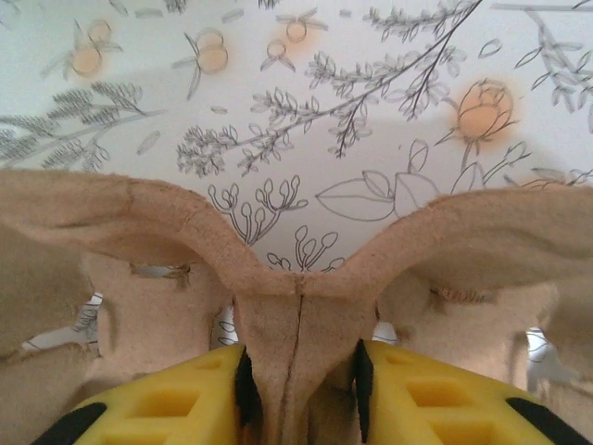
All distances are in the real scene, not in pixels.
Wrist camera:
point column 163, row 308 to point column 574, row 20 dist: 156 mm
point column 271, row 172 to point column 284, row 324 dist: 62 mm
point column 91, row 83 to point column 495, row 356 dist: 164 mm
